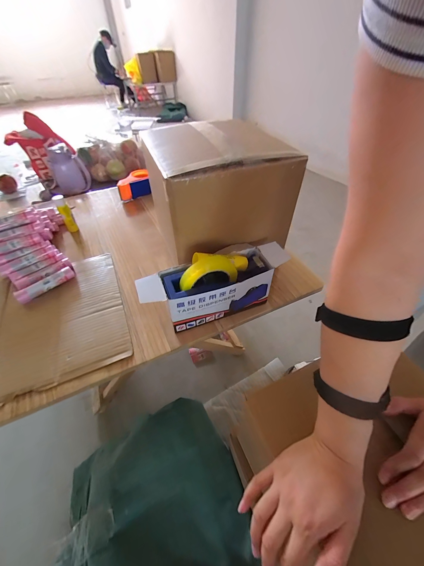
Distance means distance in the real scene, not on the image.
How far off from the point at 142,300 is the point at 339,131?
205.8cm

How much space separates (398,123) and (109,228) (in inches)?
29.80

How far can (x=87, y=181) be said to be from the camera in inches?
41.59

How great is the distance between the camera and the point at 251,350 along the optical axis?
3.144 ft

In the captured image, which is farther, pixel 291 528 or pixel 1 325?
pixel 1 325

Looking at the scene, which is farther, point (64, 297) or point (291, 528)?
point (64, 297)

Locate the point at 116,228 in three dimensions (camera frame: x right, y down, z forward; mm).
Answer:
(-309, -178, 759)

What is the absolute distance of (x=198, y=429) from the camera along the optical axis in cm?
58.4

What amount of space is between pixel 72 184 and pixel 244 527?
4.182ft

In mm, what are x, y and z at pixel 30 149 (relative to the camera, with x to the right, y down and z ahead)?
(-805, -594, 1040)

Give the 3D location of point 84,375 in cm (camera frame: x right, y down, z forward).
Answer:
(-22.2, 16.2, 40.9)

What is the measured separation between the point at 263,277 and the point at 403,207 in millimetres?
281

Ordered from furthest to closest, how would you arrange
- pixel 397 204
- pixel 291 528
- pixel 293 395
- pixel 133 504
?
pixel 133 504 > pixel 293 395 > pixel 291 528 > pixel 397 204

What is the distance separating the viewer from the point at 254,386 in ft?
2.902

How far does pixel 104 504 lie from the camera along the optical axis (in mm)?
501

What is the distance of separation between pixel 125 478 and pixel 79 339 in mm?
336

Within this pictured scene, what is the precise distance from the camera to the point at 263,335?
0.978 metres

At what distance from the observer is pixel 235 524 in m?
0.521

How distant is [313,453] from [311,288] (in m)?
0.344

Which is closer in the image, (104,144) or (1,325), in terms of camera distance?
(1,325)

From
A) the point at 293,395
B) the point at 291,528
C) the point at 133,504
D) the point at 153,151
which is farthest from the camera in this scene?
the point at 133,504

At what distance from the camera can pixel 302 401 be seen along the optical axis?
1.134 feet

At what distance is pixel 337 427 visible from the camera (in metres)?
0.274
